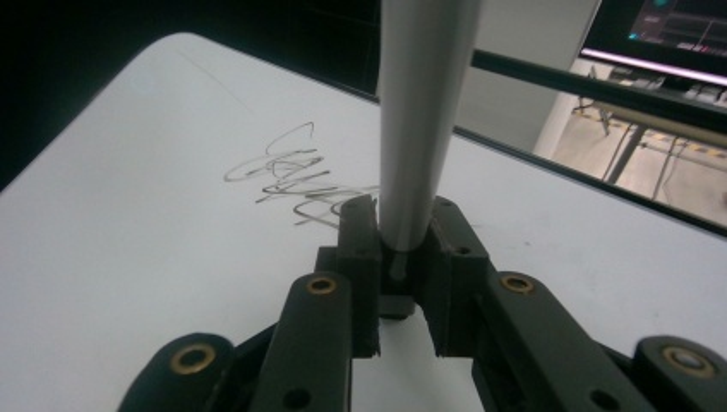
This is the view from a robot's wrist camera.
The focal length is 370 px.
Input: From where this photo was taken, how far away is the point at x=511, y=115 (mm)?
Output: Approximately 1445 mm.
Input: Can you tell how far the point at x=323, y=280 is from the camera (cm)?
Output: Approximately 7.3 cm.
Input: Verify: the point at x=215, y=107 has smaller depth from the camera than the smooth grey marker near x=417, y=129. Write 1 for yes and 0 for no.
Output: 0
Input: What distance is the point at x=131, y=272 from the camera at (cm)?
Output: Approximately 15.6 cm.
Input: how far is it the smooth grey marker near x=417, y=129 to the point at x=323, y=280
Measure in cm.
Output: Approximately 3.4 cm.
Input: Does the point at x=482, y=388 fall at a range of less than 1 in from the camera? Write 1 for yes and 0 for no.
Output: 0
